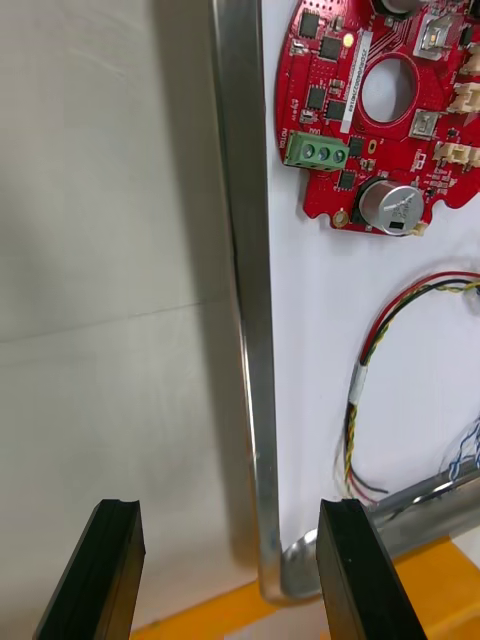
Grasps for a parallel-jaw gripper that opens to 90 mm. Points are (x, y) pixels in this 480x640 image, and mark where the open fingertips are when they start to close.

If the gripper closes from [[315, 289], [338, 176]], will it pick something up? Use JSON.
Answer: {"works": false, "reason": "finger_hits_object"}

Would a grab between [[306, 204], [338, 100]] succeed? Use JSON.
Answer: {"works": true}

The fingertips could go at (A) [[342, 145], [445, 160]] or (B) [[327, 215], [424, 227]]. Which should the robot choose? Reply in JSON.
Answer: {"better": "B", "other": "slips"}

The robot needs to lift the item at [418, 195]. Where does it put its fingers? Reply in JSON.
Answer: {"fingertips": [[362, 257], [402, 146]]}

